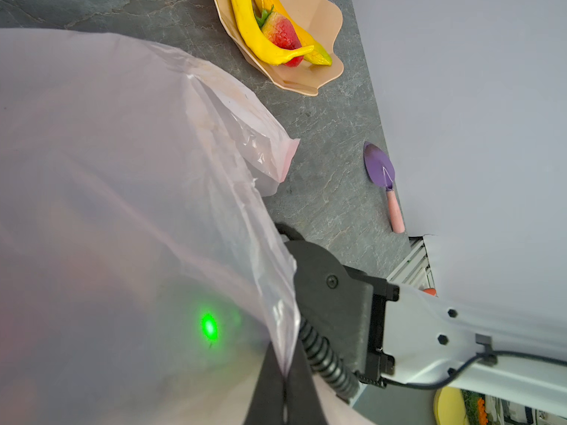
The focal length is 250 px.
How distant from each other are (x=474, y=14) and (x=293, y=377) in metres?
0.684

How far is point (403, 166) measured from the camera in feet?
2.140

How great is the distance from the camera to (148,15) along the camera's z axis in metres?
0.289

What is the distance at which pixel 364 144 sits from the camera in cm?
56.2

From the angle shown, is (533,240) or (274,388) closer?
(274,388)

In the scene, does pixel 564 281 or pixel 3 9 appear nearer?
pixel 3 9

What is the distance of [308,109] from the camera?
453mm

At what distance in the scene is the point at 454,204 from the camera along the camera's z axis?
0.612m

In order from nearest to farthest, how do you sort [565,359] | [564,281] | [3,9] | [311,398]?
1. [311,398]
2. [565,359]
3. [3,9]
4. [564,281]

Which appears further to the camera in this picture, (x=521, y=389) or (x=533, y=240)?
(x=533, y=240)

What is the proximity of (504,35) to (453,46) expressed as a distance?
0.079m

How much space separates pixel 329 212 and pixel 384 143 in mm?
277

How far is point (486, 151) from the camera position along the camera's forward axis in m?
0.542

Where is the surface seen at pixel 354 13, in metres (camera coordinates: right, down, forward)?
(0.166, -0.440, 0.597)

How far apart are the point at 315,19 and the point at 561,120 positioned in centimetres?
47.4

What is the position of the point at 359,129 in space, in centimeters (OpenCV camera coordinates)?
(16.7, -17.1, 55.6)

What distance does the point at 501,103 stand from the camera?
0.504 metres

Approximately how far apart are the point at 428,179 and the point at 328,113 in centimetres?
31.9

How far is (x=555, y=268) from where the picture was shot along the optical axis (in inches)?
21.26

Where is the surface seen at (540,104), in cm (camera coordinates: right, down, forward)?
(47.3, -18.7, 47.3)

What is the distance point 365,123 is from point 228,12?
0.365m

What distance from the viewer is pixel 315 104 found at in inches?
18.42

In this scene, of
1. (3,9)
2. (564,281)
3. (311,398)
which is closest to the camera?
(311,398)
